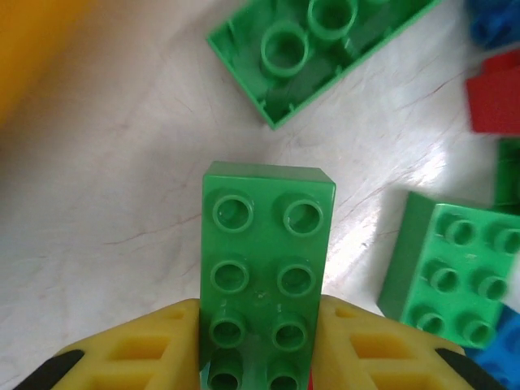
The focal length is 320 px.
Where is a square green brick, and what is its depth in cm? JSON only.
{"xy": [444, 286], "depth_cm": 10.5}
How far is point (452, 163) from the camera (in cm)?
11.5
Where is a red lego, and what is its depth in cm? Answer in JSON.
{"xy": [493, 91], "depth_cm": 9.7}
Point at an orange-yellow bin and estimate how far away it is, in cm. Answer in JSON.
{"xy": [35, 26], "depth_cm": 7.5}
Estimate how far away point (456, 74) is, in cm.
10.9
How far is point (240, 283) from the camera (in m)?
0.076
